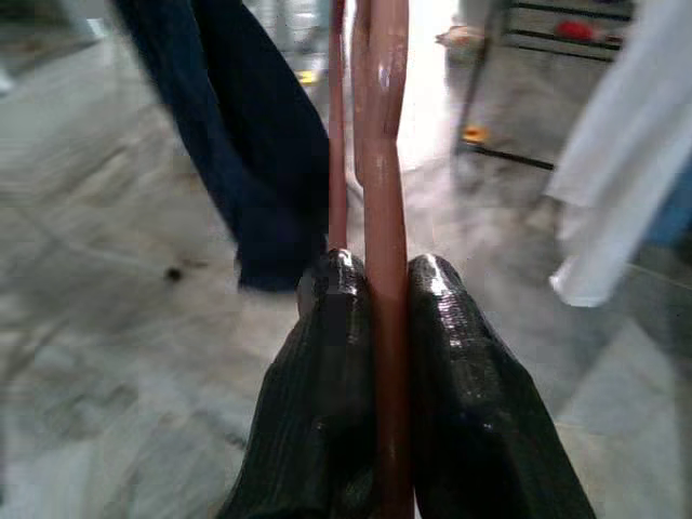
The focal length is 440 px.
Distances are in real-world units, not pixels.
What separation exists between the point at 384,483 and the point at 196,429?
836 millimetres

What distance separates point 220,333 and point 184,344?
73 millimetres

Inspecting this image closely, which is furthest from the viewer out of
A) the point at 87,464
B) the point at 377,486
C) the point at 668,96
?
the point at 87,464

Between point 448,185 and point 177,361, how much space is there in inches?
30.35

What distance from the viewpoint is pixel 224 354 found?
2.858 ft

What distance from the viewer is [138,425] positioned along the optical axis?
814 mm

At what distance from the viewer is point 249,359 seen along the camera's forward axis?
0.863 metres

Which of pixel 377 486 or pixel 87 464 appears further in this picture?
pixel 87 464

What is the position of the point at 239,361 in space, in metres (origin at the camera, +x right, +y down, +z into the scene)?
(-0.207, 0.208, 0.861)

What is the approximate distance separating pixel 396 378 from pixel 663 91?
64.5 centimetres

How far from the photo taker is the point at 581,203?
2.296 feet

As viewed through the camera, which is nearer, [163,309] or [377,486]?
[377,486]

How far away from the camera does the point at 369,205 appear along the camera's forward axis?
0.287 ft

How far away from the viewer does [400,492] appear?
0.068 metres

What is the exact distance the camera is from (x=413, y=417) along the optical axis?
7.0 cm

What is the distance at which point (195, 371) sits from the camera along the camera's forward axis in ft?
2.806

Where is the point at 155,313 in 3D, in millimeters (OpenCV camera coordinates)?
(-401, 122, 930)

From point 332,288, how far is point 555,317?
0.945 metres

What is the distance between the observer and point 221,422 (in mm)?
807

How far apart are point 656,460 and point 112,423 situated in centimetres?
98.2

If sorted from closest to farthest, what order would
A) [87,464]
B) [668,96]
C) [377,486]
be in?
[377,486] < [668,96] < [87,464]

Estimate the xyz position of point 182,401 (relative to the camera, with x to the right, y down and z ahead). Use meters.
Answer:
(-0.307, 0.276, 0.829)
